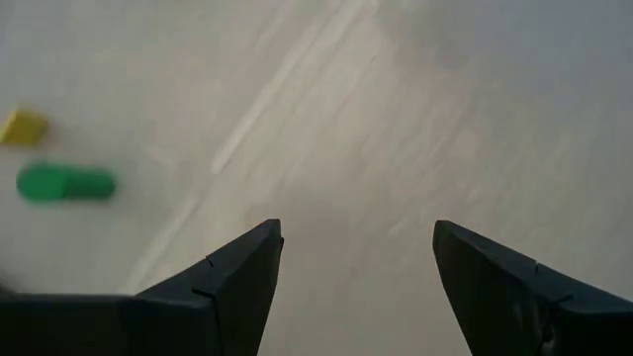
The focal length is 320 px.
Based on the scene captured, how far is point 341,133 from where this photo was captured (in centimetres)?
28.7

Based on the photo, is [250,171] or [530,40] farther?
[530,40]

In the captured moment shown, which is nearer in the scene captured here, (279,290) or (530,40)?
(279,290)

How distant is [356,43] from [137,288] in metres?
0.286

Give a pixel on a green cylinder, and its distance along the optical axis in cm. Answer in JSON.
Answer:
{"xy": [65, 185], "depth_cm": 22.0}

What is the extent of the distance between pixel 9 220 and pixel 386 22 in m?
0.363

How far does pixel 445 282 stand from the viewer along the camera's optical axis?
97 millimetres

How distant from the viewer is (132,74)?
10.66 inches

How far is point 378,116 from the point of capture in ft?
0.956

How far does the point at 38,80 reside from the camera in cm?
26.3

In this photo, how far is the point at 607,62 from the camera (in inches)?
12.54

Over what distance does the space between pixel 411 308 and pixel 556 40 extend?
0.975ft

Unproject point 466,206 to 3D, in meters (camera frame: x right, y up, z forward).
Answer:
(0.136, -0.023, 0.296)

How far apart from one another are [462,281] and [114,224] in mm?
275

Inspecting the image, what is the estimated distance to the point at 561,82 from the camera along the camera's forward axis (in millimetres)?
312

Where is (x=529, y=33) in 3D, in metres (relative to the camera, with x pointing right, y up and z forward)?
(0.207, 0.146, 0.311)

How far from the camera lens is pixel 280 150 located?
11.07 inches

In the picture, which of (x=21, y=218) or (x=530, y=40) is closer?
(x=21, y=218)
